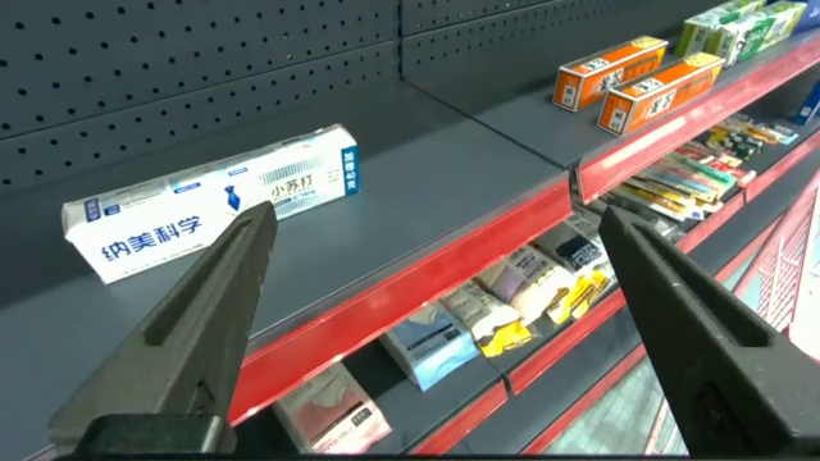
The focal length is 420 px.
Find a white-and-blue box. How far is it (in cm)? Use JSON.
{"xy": [428, 343], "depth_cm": 71.5}
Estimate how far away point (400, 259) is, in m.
0.337
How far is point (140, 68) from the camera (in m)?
0.438
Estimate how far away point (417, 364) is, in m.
0.687
